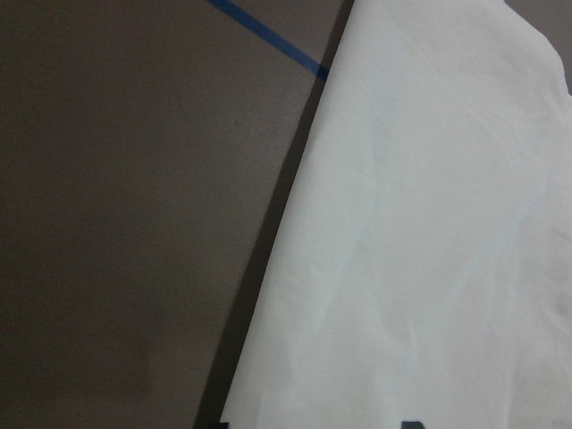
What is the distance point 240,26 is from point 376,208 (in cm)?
13.5

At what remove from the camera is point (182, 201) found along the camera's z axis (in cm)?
20.1

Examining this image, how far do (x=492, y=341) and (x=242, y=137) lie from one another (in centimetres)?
23.4

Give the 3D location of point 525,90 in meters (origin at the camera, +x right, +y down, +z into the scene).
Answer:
(0.236, -0.125, 0.410)

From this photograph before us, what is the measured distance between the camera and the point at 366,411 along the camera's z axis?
0.228 meters

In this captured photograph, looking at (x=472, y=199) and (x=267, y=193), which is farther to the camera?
(x=472, y=199)

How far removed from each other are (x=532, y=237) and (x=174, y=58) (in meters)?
0.323

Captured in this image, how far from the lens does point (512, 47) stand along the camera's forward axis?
41.2 centimetres

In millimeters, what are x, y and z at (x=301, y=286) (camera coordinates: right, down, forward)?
(8, 37, 223)

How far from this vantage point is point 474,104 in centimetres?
35.1

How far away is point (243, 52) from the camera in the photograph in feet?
0.775

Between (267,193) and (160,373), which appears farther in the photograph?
(267,193)

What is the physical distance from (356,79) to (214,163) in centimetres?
11.9

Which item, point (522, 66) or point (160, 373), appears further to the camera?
point (522, 66)

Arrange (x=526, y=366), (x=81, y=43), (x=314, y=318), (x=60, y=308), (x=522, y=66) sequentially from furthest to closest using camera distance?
1. (x=522, y=66)
2. (x=526, y=366)
3. (x=314, y=318)
4. (x=81, y=43)
5. (x=60, y=308)

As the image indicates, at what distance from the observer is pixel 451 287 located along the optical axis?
11.40 inches

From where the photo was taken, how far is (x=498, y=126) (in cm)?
36.5

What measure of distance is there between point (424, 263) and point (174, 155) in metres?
0.176

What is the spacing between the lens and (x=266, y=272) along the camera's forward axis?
8.56 inches

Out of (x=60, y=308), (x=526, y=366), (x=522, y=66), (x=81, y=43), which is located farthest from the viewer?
(x=522, y=66)

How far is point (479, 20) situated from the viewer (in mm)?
385

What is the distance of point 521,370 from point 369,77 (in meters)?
0.248

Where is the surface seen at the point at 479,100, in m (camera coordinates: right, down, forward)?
(0.166, -0.100, 0.356)
